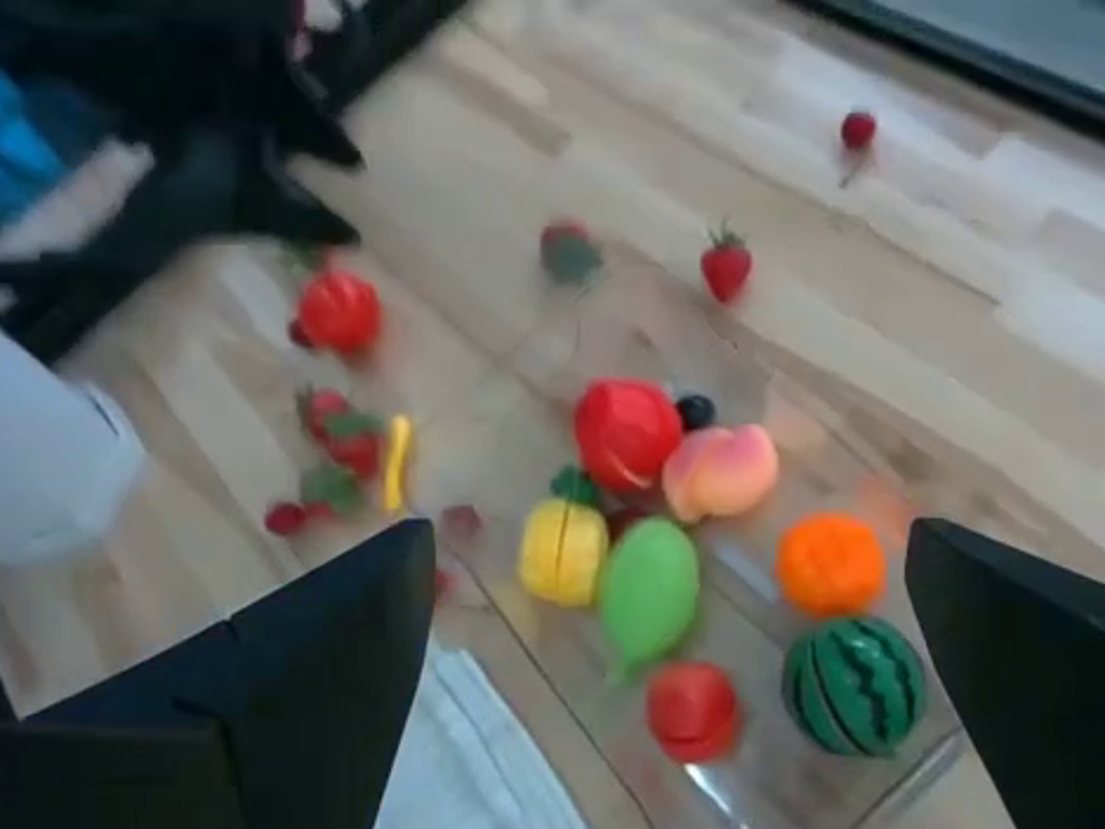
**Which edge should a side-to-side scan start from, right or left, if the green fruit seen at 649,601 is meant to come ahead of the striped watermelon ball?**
left

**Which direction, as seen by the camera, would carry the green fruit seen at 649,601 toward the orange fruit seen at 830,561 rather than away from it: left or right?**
right

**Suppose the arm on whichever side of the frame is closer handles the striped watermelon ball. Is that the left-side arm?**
no

